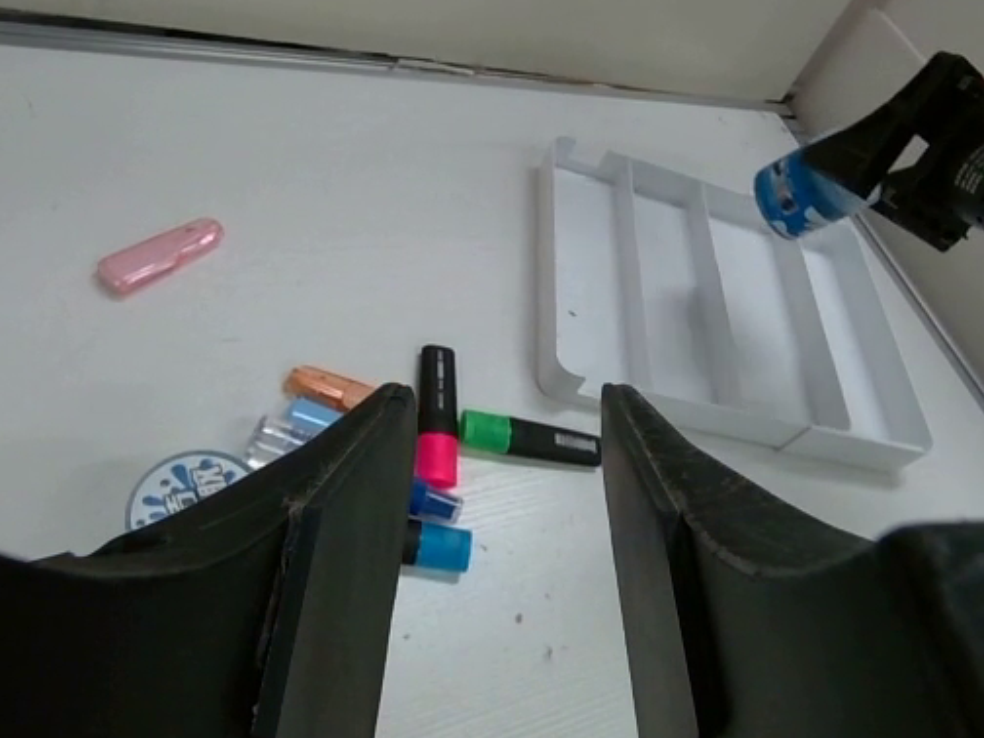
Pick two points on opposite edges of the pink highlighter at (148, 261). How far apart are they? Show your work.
True size ≈ 8.4 cm
Edges: (102, 281), (222, 230)
Apparent size = √((222 - 102)² + (281 - 230)²) = 130 px
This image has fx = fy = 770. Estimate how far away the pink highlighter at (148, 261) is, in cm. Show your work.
Depth = focal length · true size / apparent size = 770 · 8.4 / 130 = 49.8 cm
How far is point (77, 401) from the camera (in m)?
0.432
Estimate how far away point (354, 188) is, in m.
0.610
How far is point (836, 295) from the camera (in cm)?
78.1
